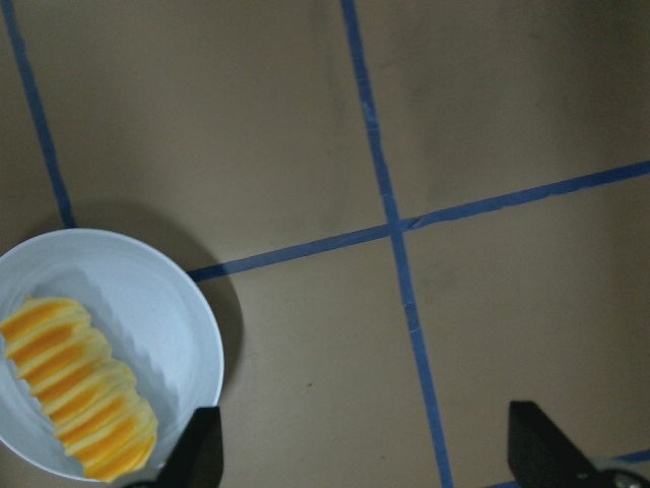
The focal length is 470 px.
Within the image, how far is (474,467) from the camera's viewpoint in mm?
399

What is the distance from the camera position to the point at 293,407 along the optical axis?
391 millimetres

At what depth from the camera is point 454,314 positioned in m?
0.38

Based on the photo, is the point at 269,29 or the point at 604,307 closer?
the point at 269,29

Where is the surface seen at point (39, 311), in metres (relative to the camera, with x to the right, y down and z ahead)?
(-0.208, 0.049, 0.341)

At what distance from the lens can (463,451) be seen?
0.40 meters

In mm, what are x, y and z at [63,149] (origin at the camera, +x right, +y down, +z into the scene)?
(-201, -72, 360)

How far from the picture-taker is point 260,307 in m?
0.38

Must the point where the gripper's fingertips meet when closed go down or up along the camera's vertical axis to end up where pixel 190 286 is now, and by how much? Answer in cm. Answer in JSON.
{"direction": "up", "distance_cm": 2.7}

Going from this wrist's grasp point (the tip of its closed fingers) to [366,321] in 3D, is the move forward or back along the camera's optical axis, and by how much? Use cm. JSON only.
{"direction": "forward", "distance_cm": 22.0}

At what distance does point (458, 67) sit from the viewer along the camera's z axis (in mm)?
352

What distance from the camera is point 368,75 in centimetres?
35.3

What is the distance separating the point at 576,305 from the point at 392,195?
0.17 meters

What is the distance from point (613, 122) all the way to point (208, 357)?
36.1 cm

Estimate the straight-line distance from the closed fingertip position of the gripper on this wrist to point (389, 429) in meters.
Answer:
0.26

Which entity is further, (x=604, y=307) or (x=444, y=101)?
(x=604, y=307)

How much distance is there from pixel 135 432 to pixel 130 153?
0.686 ft

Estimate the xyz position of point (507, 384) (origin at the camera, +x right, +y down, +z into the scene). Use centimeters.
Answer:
(14.8, 11.6, 38.9)

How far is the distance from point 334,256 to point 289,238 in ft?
0.12

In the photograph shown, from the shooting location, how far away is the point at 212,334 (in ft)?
1.18

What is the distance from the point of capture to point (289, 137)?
1.178 ft

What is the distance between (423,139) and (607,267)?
18.0cm

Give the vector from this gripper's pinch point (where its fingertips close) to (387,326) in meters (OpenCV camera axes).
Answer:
(0.037, 0.009, 0.221)

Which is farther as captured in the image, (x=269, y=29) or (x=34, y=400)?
(x=34, y=400)

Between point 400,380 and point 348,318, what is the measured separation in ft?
0.22
